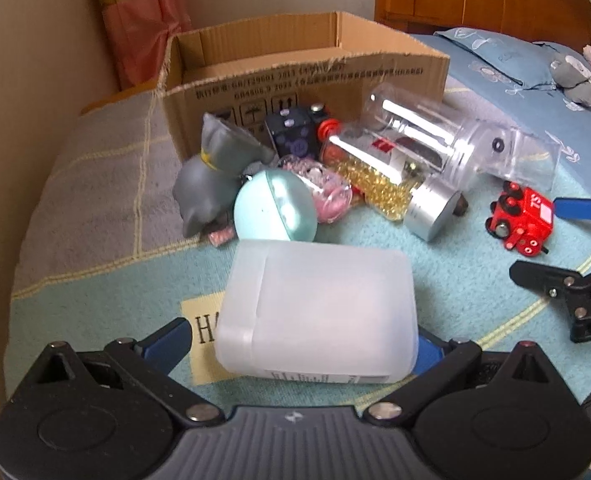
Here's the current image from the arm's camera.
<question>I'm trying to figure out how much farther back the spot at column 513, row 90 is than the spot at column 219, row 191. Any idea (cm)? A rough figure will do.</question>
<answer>46</answer>
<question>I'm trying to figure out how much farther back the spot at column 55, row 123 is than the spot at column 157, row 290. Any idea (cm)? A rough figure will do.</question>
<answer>20</answer>
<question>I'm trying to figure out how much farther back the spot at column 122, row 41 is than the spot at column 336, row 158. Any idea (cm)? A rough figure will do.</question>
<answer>40</answer>
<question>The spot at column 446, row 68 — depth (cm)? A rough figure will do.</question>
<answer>23</answer>
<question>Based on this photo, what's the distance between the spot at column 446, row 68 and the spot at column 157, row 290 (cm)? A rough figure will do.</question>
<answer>30</answer>
